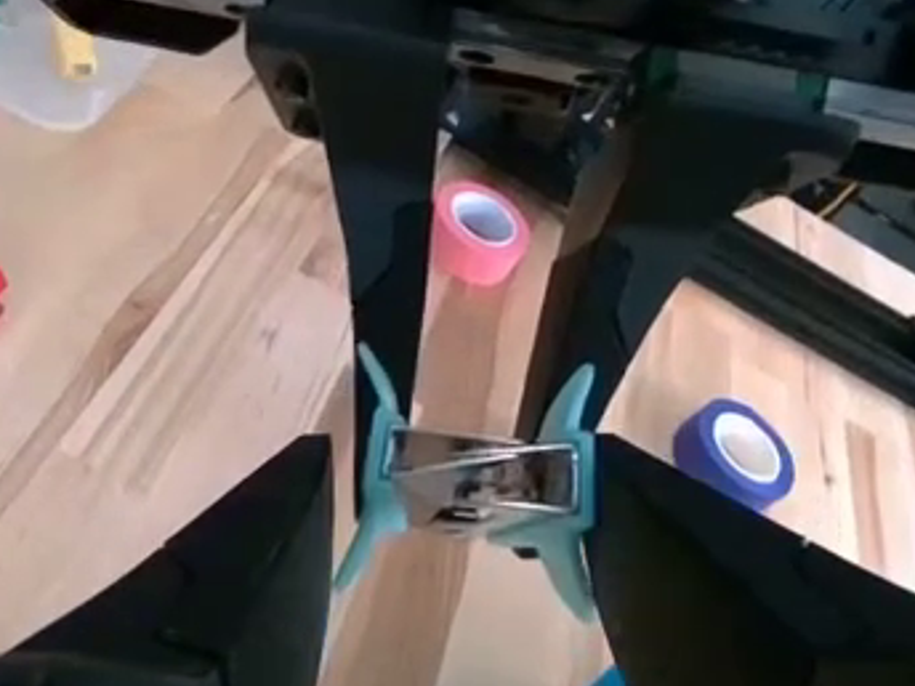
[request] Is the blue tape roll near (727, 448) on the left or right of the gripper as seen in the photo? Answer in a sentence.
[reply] The blue tape roll near (727, 448) lies to the gripper's right.
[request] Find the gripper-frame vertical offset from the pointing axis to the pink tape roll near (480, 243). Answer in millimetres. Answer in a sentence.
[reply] The TCP, moving up or down in the end effector's frame to center on the pink tape roll near (480, 243), needs to go 72 millimetres down.
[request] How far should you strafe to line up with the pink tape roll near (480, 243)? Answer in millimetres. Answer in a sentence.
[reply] The arm's lateral step to align the jaws with the pink tape roll near (480, 243) is 39 millimetres to the right.
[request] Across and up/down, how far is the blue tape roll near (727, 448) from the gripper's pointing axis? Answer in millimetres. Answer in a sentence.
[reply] The alignment correction needed for the blue tape roll near (727, 448) in gripper coordinates is 172 millimetres to the right and 171 millimetres down.
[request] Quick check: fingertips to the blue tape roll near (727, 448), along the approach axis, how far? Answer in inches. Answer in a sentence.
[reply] The forward offset of the blue tape roll near (727, 448) from the gripper's fingertips along the approach axis is 12.6 inches.
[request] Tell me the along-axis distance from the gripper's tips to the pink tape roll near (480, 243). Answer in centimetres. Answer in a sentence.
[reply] The forward distance from the fingertips along the tool axis to the pink tape roll near (480, 243) is 37.3 centimetres.
